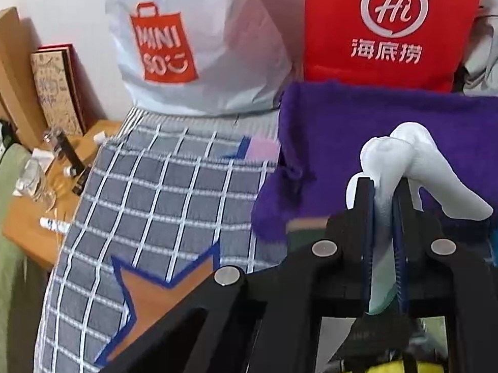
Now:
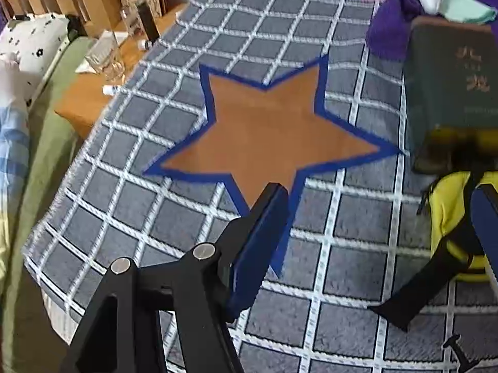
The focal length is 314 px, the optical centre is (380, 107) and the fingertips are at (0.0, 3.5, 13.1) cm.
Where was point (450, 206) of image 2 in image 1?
out of view
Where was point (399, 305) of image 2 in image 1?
out of view
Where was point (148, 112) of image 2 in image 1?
[81, 306]
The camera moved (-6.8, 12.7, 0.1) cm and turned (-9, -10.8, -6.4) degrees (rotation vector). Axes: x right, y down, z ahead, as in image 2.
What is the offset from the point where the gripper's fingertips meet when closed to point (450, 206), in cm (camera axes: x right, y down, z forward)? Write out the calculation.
Match in image 1: out of view, so can't triangulate
Depth by eye ≈ 18.3 cm
Right of the camera ≈ 4.4 cm
Down from the camera ≈ 6.1 cm
From the fingertips = (right, down, depth) − fingertips = (4.4, 6.1, 18.3) − (0.0, 3.5, 13.1) = (4.4, 2.6, 5.2) cm
If I closed now, would that point be between the fingertips? no
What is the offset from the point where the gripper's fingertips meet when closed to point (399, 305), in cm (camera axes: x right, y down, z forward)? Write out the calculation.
Match in image 1: out of view, so can't triangulate
Depth by eye ≈ 15.8 cm
Right of the camera ≈ 1.1 cm
Down from the camera ≈ 11.7 cm
From the fingertips = (right, down, depth) − fingertips = (1.1, 11.7, 15.8) − (0.0, 3.5, 13.1) = (1.1, 8.2, 2.7) cm
If I closed now, would that point be between the fingertips? no
